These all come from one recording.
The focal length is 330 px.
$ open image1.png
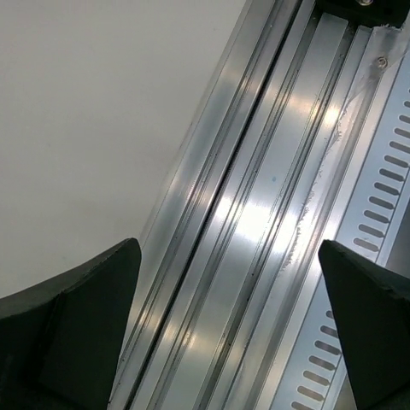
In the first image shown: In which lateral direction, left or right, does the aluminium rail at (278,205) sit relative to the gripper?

Right

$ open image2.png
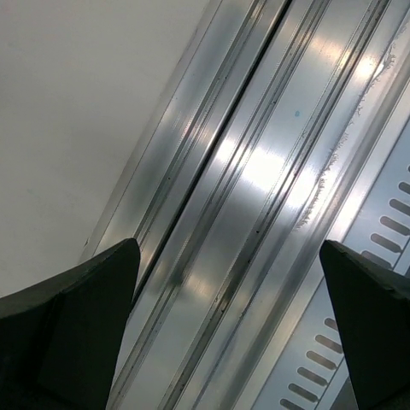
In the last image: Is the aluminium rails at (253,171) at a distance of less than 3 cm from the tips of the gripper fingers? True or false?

False

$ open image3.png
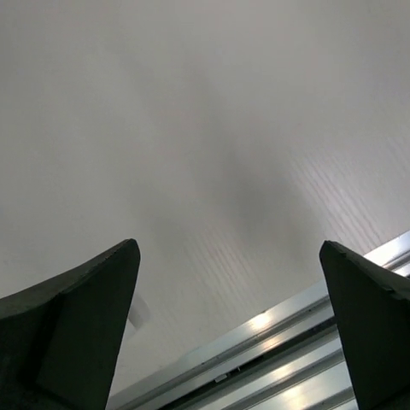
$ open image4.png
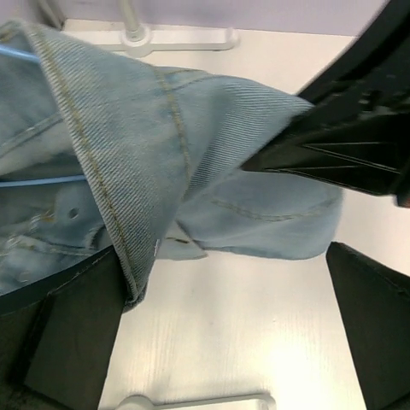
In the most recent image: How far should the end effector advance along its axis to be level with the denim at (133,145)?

About 1.7 cm

